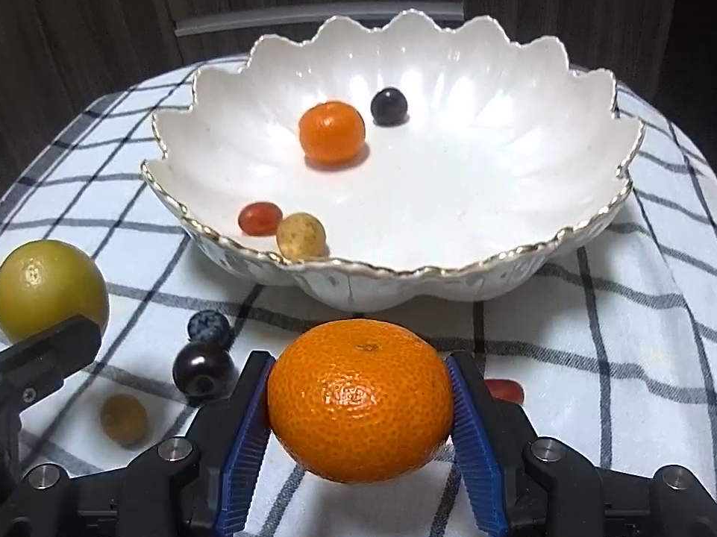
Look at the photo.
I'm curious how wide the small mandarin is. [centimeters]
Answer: Approx. 4.3 cm.
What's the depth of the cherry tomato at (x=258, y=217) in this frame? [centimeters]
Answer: Approx. 24.5 cm.
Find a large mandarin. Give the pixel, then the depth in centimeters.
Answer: (x=361, y=400), 9.2 cm
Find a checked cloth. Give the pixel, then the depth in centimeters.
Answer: (x=652, y=359), 17.9 cm
